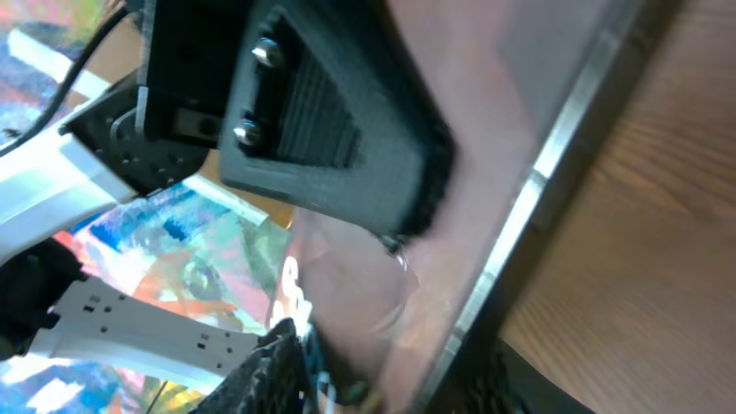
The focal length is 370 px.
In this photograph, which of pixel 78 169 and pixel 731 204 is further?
pixel 731 204

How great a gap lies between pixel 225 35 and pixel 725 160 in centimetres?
39.5

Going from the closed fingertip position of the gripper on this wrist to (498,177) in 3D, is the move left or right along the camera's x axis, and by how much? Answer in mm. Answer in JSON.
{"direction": "right", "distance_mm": 18}

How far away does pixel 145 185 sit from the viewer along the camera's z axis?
0.217 metres

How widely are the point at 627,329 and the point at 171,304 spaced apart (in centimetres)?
101.9

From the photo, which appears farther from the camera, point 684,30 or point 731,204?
point 684,30

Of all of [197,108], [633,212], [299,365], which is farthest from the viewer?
[633,212]

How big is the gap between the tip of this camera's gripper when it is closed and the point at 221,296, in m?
1.031

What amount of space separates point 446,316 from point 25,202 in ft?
0.949

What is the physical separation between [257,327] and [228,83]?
3.545 ft

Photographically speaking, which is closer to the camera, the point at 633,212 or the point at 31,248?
the point at 31,248

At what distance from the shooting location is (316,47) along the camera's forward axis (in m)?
0.072

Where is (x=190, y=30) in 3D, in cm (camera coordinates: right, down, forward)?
(-4.9, -5.0, 10.5)

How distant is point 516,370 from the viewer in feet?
0.207

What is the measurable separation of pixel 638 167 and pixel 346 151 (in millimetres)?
403

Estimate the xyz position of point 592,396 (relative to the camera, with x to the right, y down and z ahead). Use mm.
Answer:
(182, 152, 294)

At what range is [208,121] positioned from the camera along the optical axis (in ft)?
0.395

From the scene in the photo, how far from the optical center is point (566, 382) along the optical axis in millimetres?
314

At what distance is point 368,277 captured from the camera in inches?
2.83

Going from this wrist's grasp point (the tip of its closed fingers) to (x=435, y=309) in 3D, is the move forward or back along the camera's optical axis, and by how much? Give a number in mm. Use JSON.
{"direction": "back", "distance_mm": 38}

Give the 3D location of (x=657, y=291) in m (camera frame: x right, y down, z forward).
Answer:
(0.235, 0.069, 0.297)

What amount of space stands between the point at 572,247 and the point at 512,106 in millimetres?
382

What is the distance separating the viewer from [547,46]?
0.143 ft

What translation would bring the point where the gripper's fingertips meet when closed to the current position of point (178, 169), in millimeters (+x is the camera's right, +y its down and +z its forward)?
(-104, -55, 114)

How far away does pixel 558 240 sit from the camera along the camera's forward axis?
39.1cm

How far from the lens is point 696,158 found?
32.6cm

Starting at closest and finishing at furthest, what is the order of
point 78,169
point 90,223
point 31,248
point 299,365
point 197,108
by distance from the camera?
point 299,365 < point 197,108 < point 78,169 < point 31,248 < point 90,223
